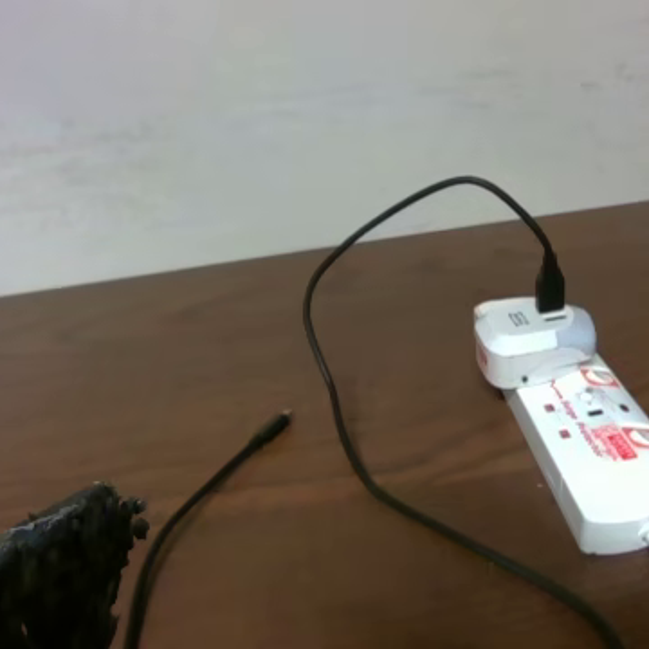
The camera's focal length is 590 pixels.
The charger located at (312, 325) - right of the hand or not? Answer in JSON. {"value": false}
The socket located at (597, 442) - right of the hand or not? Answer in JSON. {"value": true}
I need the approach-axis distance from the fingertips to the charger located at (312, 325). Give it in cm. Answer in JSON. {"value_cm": 37.5}
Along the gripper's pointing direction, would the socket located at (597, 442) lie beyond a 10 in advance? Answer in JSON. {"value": false}
